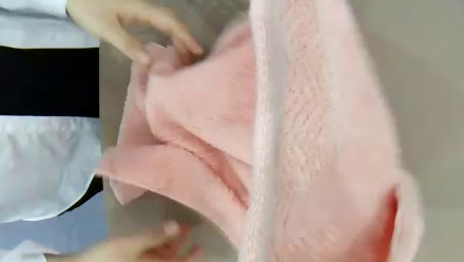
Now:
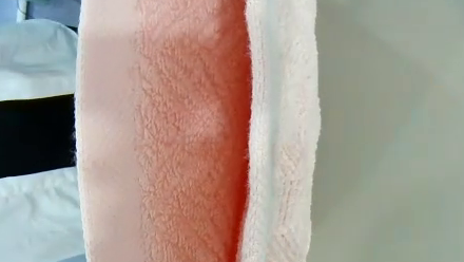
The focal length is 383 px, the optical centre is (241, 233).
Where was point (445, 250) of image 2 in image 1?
[445, 250]
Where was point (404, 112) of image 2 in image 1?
[404, 112]
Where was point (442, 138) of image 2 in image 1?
[442, 138]
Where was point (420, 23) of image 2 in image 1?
[419, 23]
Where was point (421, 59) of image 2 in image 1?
[420, 59]
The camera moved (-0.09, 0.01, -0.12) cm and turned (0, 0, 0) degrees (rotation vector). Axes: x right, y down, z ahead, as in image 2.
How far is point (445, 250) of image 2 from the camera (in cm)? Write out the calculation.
Same point in image 1: (445, 250)
Lens distortion: too large to triangulate
Depth ≈ 47.1 cm
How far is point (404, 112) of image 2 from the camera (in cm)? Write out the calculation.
Same point in image 1: (404, 112)
Lens distortion: too large to triangulate
Depth ≈ 44.6 cm
